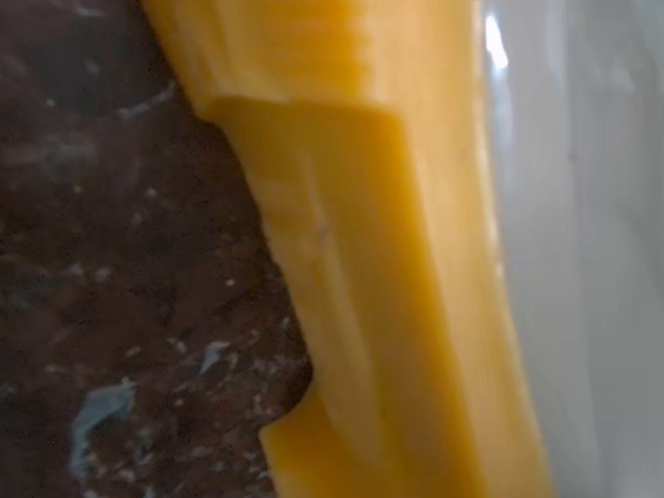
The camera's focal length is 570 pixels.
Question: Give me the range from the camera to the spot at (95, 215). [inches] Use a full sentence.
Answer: In camera coordinates, the spot at (95, 215) has a depth of 4.4 in.

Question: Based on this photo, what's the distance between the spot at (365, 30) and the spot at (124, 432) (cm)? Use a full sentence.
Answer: Measured in 3D, the distance from the spot at (365, 30) to the spot at (124, 432) is 9.0 cm.

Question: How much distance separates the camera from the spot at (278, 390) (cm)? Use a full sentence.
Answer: The distance between the lens and the spot at (278, 390) is 12.3 cm.

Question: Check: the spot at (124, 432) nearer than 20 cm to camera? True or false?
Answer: true

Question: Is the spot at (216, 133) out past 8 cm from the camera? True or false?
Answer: true

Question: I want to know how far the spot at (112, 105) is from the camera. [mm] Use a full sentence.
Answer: The estimated depth of the spot at (112, 105) from the camera is 111 mm.

